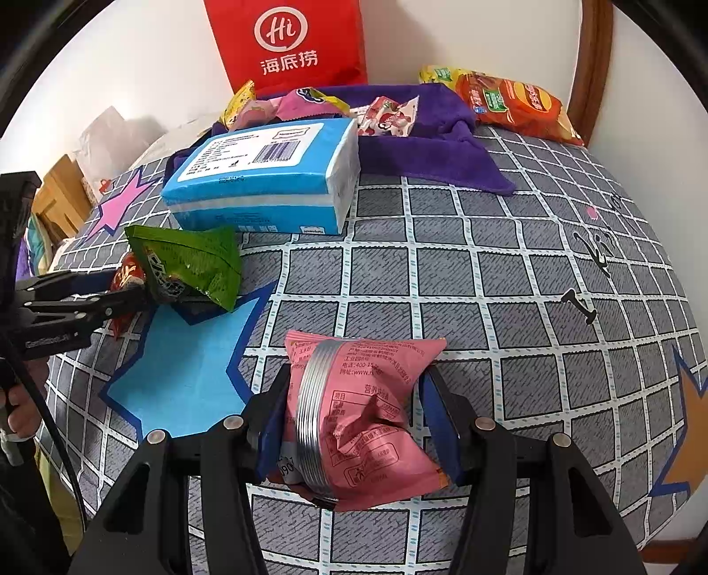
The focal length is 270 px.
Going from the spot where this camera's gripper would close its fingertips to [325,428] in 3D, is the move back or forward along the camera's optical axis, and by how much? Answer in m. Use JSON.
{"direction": "back", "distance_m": 0.047}

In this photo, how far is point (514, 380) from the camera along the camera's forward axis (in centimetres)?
12.5

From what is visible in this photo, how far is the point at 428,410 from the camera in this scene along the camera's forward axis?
0.334 ft

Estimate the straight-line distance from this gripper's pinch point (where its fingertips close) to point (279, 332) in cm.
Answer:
5.6

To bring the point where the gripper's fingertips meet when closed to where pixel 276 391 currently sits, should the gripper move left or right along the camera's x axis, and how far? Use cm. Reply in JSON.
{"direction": "left", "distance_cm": 3.1}

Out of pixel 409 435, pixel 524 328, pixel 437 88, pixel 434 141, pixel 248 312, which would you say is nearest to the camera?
pixel 409 435

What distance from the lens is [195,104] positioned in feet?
1.375

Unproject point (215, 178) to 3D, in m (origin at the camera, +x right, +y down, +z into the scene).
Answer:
(-0.102, -0.086, 0.160)

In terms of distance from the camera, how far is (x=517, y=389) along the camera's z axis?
0.400 ft

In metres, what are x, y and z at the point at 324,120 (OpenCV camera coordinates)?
(-0.028, -0.144, 0.183)

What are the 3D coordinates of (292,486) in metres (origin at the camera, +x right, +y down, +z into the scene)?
(-0.025, 0.070, 0.083)

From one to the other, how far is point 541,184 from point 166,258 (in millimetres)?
324

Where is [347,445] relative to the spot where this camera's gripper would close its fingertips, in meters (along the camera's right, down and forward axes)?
(-0.005, 0.012, -0.047)

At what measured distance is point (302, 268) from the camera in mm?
177

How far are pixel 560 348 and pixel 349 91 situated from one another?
0.410m

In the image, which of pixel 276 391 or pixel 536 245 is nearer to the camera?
pixel 276 391

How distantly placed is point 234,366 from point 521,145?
37.7 cm

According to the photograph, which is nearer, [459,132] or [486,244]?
[486,244]

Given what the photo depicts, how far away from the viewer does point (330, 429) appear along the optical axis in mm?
83

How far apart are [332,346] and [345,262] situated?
8.3 cm

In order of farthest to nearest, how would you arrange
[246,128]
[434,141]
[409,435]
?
[246,128], [434,141], [409,435]

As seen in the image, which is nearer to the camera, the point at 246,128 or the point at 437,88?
the point at 246,128

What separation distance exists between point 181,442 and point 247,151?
19.1 centimetres

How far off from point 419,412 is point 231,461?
3.65 inches

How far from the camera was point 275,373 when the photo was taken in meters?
0.139

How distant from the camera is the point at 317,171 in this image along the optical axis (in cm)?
14.7

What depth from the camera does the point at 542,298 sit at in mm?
149
